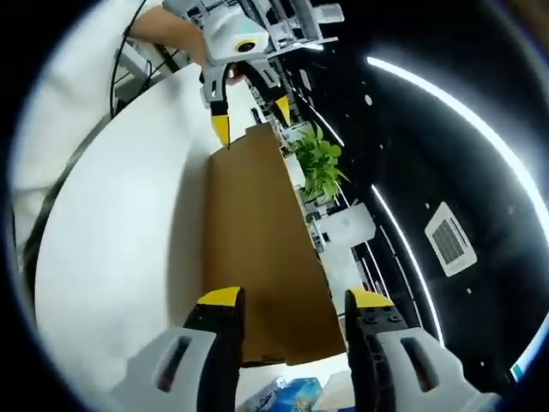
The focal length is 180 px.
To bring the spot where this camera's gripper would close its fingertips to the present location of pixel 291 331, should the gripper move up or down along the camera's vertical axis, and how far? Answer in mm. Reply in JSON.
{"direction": "down", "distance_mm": 28}

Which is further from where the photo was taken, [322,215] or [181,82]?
[322,215]

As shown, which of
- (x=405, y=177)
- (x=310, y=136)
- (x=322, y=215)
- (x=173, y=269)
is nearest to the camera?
(x=173, y=269)

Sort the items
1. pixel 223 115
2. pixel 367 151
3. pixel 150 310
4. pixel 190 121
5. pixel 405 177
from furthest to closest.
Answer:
pixel 367 151
pixel 405 177
pixel 190 121
pixel 223 115
pixel 150 310

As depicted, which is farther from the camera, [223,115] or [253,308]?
[223,115]

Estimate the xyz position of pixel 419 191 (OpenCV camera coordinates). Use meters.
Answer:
(2.231, -0.297, 2.513)

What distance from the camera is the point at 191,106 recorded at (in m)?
0.24

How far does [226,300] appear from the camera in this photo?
0.09m

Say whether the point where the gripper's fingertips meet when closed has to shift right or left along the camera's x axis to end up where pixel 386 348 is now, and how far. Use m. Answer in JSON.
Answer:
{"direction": "right", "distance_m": 0.024}

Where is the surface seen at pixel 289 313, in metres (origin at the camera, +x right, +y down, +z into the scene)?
(0.000, 0.073, 0.111)

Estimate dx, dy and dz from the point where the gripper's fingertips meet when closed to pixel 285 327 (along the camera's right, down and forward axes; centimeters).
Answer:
(-1.4, 2.7, -2.2)

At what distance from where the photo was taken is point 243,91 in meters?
0.93

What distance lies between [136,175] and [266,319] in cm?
15.7

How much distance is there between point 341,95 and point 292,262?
15.515ft

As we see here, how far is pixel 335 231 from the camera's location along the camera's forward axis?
5851mm

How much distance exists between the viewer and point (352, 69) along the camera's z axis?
2646 millimetres

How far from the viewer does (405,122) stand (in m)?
2.16

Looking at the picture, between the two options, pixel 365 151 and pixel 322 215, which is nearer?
pixel 365 151

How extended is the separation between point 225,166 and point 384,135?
140.53 inches

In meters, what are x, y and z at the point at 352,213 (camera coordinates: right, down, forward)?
(2.109, 0.139, 5.792)

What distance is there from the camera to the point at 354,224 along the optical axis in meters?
5.75

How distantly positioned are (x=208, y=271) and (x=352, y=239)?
19.787 ft

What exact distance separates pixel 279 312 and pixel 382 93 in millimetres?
3396

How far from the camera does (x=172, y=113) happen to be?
0.18 m

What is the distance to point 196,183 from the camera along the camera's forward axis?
205 millimetres

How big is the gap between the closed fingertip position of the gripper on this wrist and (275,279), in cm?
2.2

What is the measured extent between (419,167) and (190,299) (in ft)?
10.37
